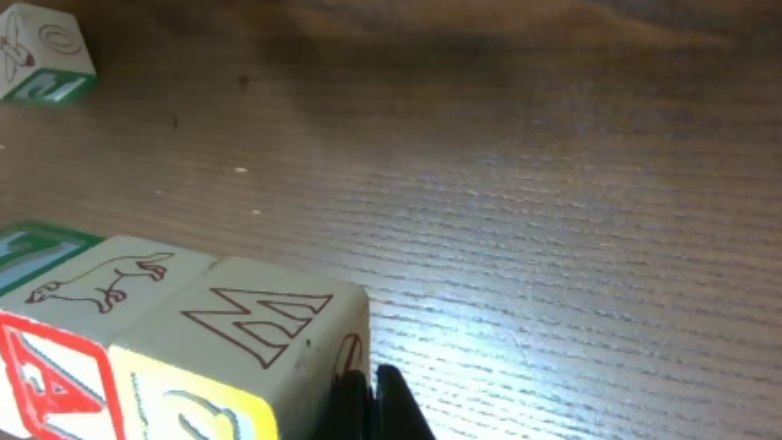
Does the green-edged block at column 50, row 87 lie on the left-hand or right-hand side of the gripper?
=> Left, that's it.
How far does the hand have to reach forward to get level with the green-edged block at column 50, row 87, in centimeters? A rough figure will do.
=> 17 centimeters.
